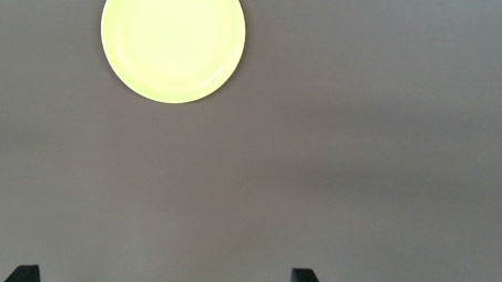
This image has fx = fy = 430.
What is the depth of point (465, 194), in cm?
63.3
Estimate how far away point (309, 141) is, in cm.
61.0
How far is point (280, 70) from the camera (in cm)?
57.9
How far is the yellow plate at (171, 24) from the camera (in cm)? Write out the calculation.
Real span ≈ 18.7 cm
Edges: (101, 30), (244, 30)
Apparent span = 244 − 101 = 143 px
Depth = focal length × real span ÷ apparent span = 430 × 18.7 ÷ 143 = 56.2 cm
